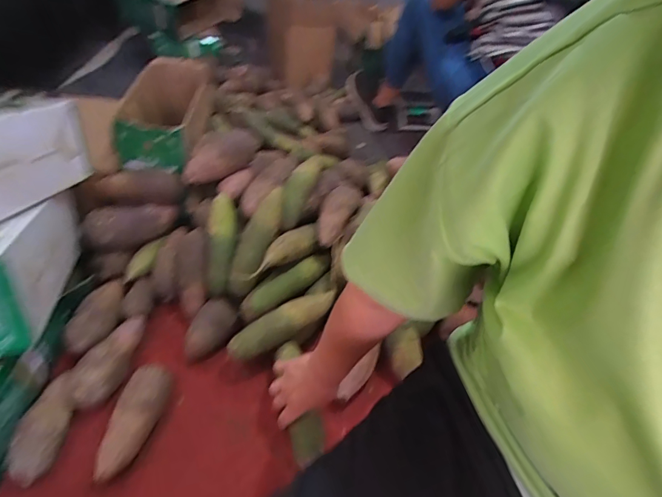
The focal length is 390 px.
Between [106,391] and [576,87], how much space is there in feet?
2.35

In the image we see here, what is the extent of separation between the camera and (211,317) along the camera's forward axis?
0.72 meters

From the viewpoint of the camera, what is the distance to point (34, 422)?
1.893 feet

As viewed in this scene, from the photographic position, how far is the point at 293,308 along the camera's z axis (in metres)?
0.71

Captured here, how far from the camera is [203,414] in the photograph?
656mm

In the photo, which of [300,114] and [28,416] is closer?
[28,416]

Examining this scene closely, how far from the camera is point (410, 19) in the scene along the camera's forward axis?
4.140 feet

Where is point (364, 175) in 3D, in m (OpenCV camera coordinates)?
(0.078, -0.173, 0.938)

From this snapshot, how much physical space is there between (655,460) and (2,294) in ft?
2.16

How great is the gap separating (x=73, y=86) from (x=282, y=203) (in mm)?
1514

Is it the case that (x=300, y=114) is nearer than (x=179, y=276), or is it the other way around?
(x=179, y=276)

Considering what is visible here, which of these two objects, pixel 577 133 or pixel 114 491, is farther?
pixel 114 491

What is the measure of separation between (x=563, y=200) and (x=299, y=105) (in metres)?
1.35

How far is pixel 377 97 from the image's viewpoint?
141.2cm

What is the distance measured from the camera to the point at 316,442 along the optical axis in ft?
1.99

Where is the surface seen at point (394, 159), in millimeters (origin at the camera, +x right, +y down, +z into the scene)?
(135, -190, 840)

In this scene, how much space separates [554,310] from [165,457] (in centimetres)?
60.8

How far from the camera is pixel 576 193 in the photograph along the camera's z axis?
0.608 ft

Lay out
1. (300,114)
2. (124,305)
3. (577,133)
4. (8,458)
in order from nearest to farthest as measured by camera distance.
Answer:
(577,133) → (8,458) → (124,305) → (300,114)

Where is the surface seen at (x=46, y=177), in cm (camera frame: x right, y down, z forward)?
(-46.4, -11.5, 64.4)

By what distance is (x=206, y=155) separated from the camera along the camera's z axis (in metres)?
0.80

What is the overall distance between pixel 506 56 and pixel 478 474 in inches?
35.78

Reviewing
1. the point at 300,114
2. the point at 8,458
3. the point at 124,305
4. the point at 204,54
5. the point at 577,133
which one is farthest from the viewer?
the point at 204,54
